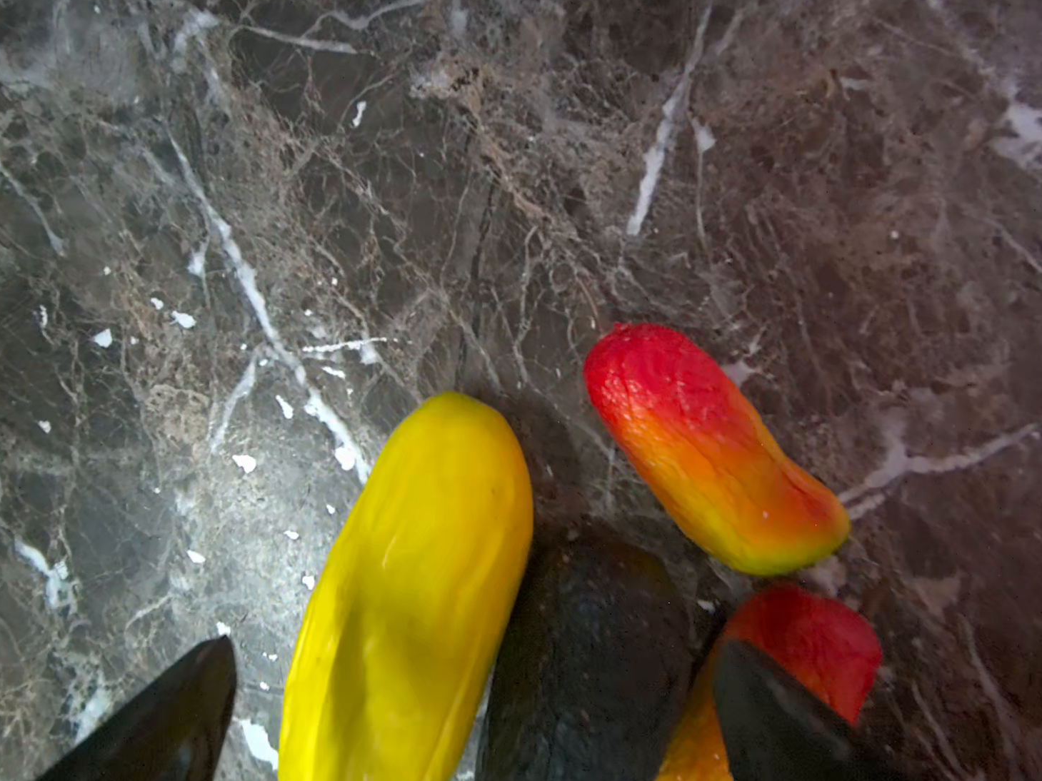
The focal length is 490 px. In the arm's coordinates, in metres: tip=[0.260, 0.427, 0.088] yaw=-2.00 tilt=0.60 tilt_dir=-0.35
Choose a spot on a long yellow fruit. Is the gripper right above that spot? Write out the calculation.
Long yellow fruit: pixel (407, 614)
Spot straight below the gripper: (472, 619)
Gap right in the picture ≈ -0.016 m
Gap up in the picture ≈ 0.001 m
Picture right, in the arm's axes = (cos(yaw), sin(yaw)) = (cos(-2.00), sin(-2.00)) = (-0.416, -0.909)
Picture up, in the arm's axes = (-sin(yaw), cos(yaw)) = (0.909, -0.416)
Move = gap right × picture right + gap up × picture up = -0.016 × (-0.416, -0.909) + 0.001 × (0.909, -0.416) = (0.008, 0.014) m
Target = tip + move = (0.260, 0.427) + (0.008, 0.014) = (0.268, 0.441) m
Distance to move = √(0.008² + 0.014²) = 0.016 m
Lined up (within 0.02 m)? 0.016 < 0.02, so yes
